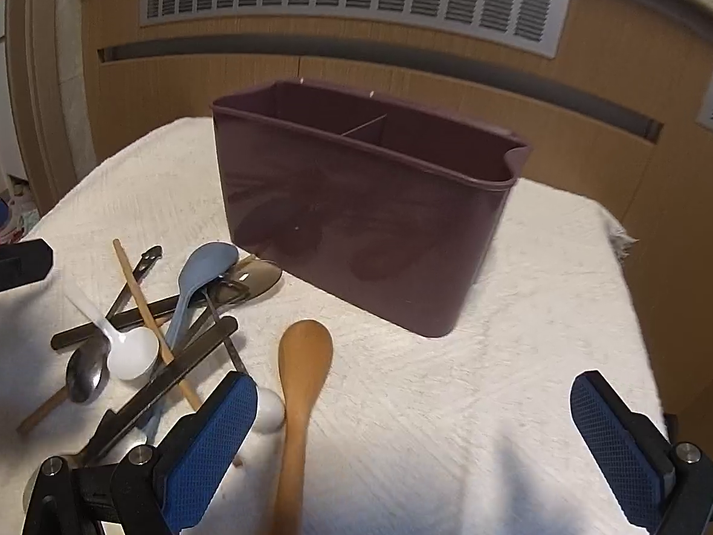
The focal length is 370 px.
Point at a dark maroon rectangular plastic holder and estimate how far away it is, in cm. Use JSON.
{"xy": [373, 196], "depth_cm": 17.4}
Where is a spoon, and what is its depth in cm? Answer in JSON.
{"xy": [306, 341], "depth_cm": 19.2}
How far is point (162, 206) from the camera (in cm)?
27.0
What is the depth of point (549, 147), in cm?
39.4
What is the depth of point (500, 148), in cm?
20.9
